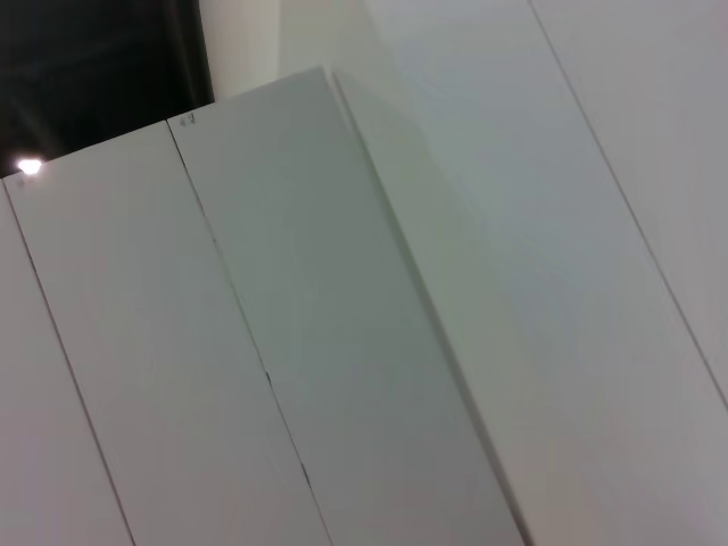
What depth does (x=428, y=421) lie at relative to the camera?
1419 millimetres

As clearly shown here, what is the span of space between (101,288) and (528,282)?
3.074ft

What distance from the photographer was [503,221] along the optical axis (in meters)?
0.902

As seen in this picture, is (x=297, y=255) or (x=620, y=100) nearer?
(x=620, y=100)

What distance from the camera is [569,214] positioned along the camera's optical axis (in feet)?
2.458

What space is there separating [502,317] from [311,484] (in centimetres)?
59.5

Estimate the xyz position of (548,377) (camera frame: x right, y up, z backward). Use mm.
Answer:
(248, -142, -966)

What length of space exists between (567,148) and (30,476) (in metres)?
1.234

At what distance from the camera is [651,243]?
645 mm

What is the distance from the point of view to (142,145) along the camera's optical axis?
4.871 ft

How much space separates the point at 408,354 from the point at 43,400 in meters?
0.748

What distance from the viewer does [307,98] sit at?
1.501m

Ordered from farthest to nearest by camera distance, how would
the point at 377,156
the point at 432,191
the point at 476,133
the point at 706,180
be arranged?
the point at 377,156, the point at 432,191, the point at 476,133, the point at 706,180

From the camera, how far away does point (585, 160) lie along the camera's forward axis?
0.690 metres

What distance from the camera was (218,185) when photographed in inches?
58.12

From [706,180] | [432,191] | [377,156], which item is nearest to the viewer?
[706,180]

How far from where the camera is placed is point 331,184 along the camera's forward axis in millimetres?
1478

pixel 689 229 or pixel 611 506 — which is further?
pixel 611 506

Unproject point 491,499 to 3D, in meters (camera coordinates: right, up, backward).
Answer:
(0.243, -0.453, -1.400)

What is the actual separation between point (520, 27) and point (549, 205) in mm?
194

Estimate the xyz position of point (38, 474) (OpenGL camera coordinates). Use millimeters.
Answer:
(-666, -399, -1390)

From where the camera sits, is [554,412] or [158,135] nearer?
[554,412]

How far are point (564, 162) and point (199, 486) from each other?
1024mm
